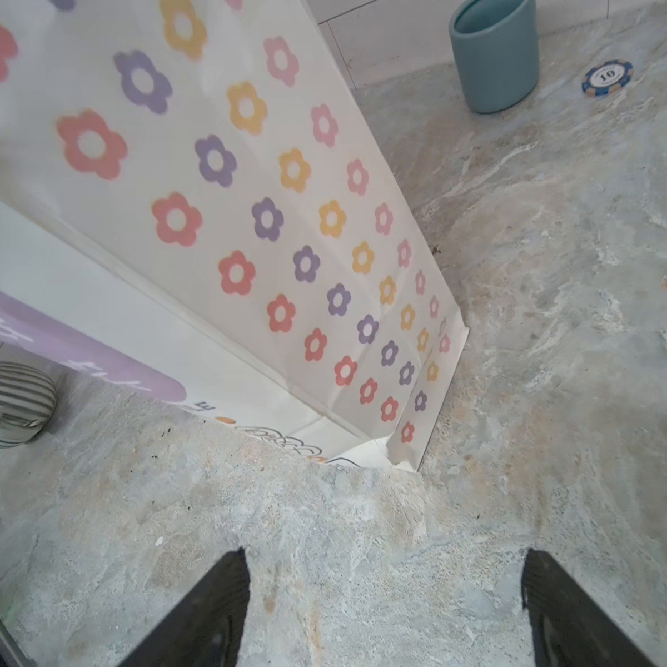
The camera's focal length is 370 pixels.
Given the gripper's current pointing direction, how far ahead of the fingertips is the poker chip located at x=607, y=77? 35.2 cm
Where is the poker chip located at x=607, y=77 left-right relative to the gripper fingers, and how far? right 21.2 cm
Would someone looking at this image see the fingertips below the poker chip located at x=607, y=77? yes
